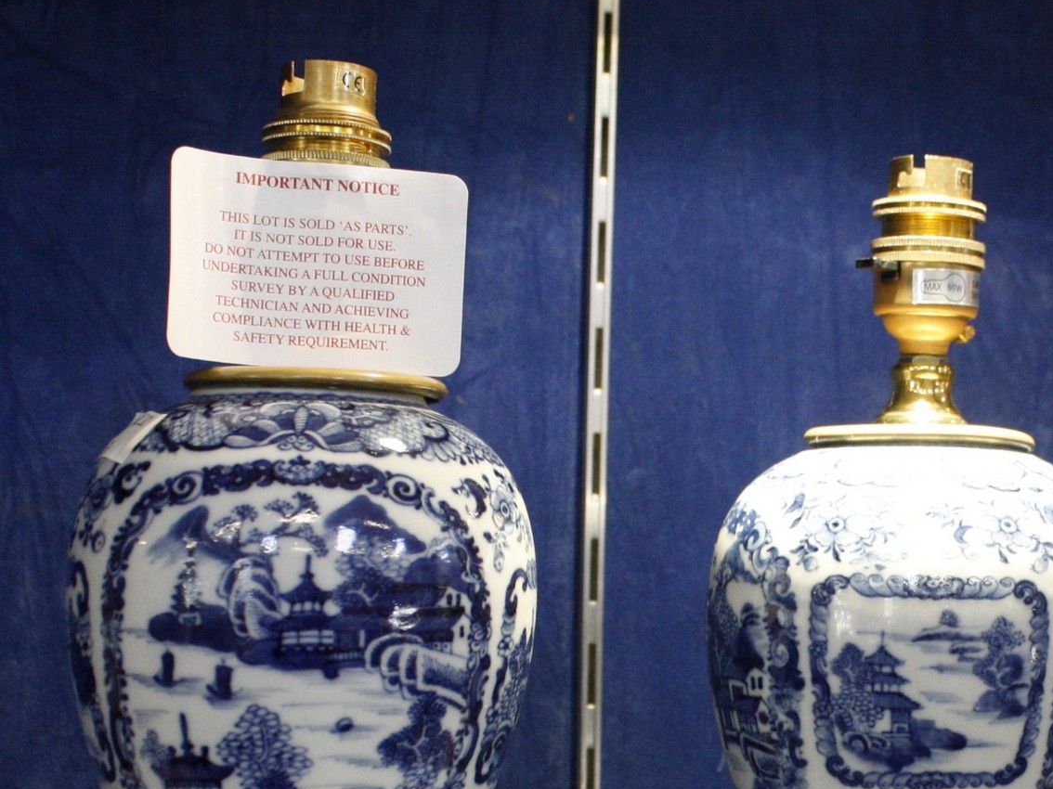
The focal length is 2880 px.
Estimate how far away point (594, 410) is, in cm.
100.1
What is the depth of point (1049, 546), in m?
0.862
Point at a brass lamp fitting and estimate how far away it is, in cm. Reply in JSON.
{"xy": [323, 136], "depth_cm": 83.6}
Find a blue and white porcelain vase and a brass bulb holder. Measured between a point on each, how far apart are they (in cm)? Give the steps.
Blue and white porcelain vase: pixel (297, 778), depth: about 79.6 cm
Brass bulb holder: pixel (925, 303), depth: about 91.0 cm
Gap across the image: about 23.8 cm
Depth gap = 91.0 - 79.6 = 11.4 cm
Distance = sqrt(gap across the image^2 + depth gap^2) = sqrt(23.8^2 + 11.4^2) = 26.4 cm
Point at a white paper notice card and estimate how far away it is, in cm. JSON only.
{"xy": [316, 265], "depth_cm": 82.8}
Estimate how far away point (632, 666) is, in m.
1.016
